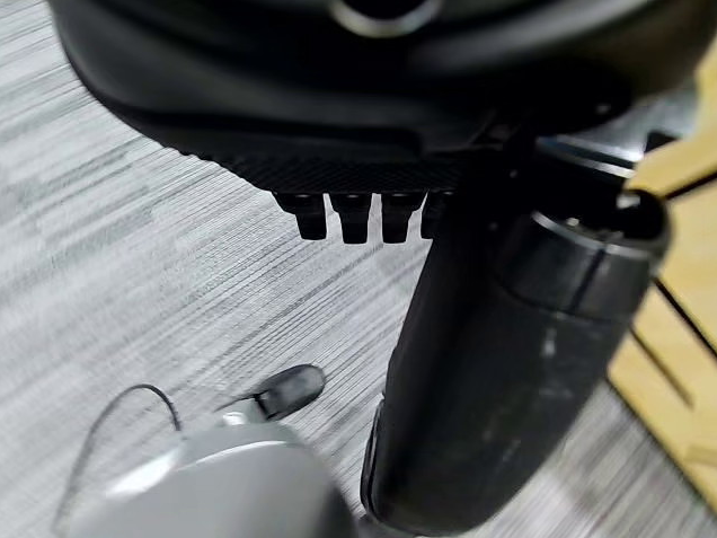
From the lens, pixel (207, 365) is about 582 mm away.
Measured from the camera, the closer of pixel (573, 284) and pixel (679, 360) is pixel (573, 284).
From the camera, pixel (64, 472) is more distant than pixel (443, 239) by 456 mm.
